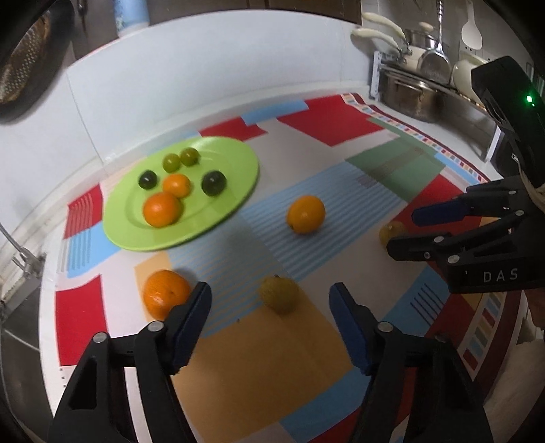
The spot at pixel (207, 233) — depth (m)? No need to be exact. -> 0.20 meters
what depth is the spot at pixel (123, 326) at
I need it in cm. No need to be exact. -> 14 centimeters
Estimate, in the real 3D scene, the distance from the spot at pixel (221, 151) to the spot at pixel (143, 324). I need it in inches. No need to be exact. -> 10 inches
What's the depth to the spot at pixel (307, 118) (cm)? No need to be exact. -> 37 centimeters
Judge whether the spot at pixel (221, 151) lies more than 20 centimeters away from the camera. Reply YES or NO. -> YES
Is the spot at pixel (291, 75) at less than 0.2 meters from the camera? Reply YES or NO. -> NO
